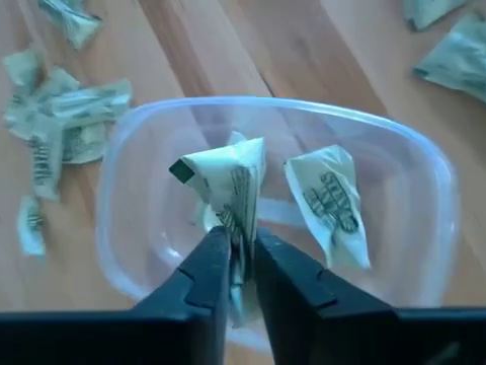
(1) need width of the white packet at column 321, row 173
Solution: Roughly 2.7cm.
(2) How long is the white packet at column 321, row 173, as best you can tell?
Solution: Roughly 5.7cm.
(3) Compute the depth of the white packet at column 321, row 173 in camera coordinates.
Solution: 16.3cm from the camera.
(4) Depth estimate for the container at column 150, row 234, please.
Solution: Around 20.5cm.
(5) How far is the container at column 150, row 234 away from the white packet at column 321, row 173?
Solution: Around 10.8cm, point to point.
